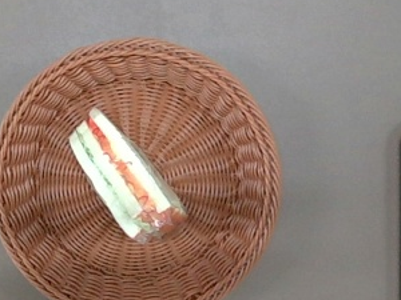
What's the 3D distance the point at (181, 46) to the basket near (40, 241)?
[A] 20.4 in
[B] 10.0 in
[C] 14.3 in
[B]
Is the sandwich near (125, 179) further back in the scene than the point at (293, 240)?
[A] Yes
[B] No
[B]
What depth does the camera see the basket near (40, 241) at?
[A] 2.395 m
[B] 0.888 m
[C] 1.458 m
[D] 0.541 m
[D]
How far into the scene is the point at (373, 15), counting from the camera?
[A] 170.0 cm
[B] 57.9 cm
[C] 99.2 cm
[B]
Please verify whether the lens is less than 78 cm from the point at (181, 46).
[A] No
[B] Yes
[B]
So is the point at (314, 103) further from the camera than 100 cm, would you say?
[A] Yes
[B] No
[B]
